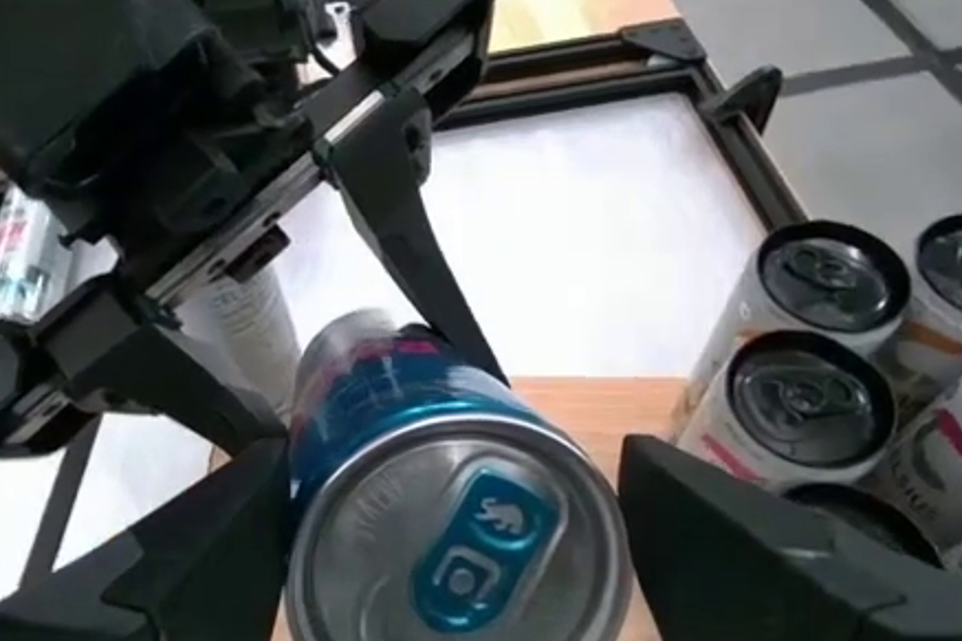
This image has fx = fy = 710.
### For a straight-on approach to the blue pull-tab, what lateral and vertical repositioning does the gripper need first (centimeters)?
right by 0.1 / down by 0.6

